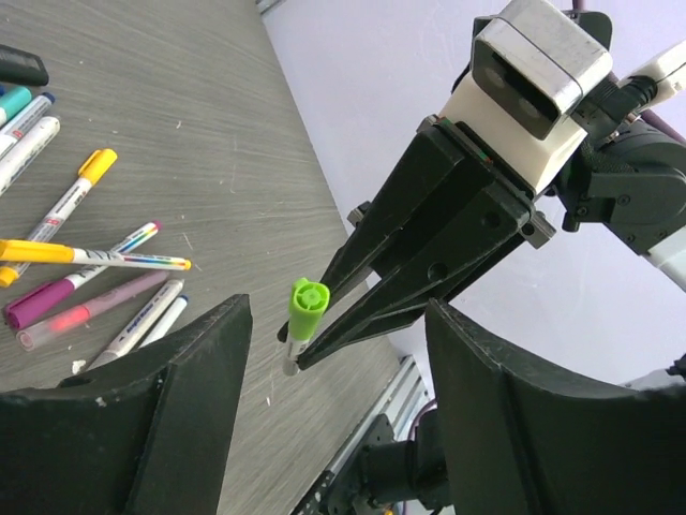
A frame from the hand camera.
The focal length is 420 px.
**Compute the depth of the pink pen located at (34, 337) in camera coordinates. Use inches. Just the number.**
9.4

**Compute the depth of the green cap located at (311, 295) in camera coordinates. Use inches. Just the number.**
5.5

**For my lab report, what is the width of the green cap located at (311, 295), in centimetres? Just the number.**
1.1

